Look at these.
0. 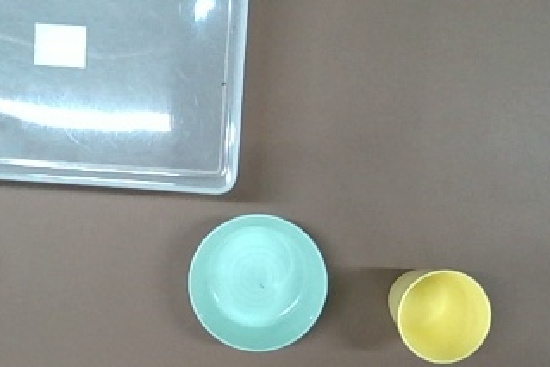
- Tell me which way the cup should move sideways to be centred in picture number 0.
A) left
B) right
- A
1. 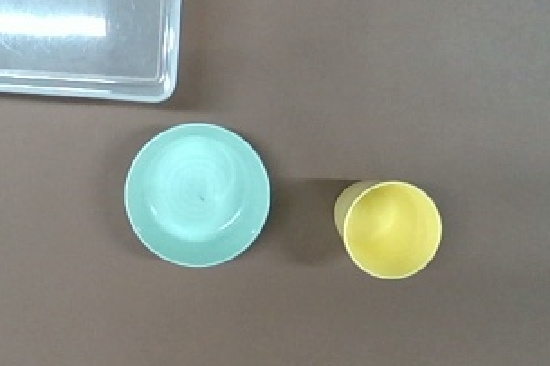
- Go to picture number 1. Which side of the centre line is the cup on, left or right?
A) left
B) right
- B
